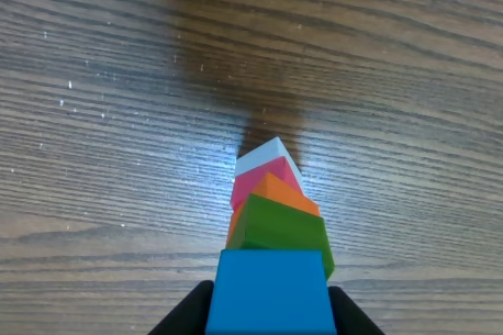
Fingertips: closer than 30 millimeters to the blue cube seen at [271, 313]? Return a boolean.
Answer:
true
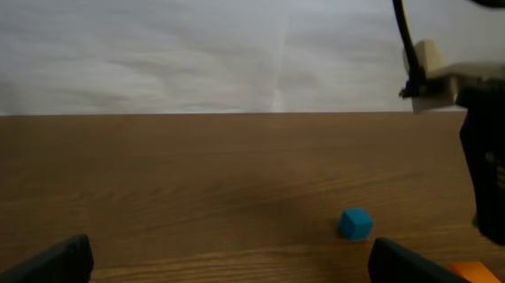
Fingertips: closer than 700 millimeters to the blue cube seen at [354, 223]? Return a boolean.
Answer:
true
